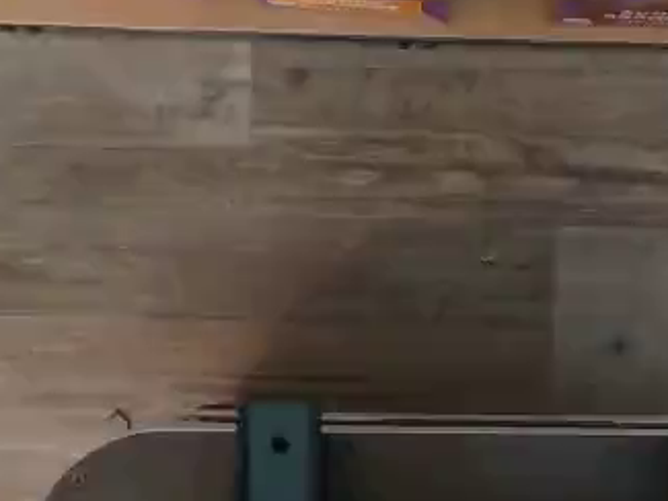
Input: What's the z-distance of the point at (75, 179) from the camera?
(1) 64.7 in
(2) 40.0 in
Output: 2
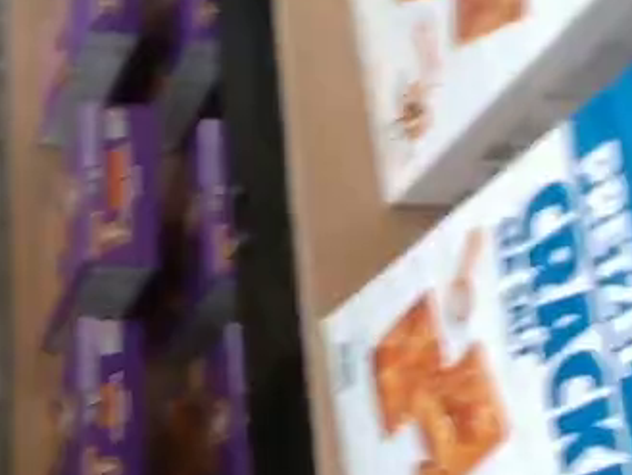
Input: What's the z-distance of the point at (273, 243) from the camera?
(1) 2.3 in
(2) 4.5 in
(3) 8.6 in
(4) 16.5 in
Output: 4
